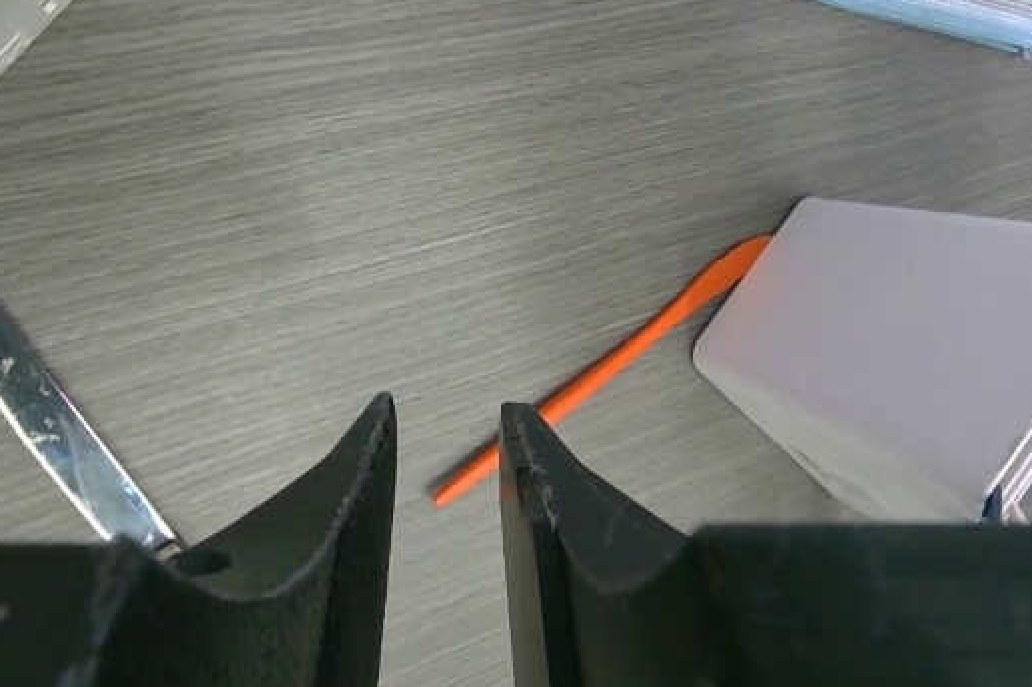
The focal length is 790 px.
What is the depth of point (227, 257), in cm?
25.1
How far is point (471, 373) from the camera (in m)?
0.298
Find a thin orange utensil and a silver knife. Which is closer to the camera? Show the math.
Thin orange utensil: pixel (734, 267), depth ~ 33.3 cm
Silver knife: pixel (39, 409), depth ~ 23.7 cm
Depths: 23.7 < 33.3
Closer to the camera: silver knife
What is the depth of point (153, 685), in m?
0.036
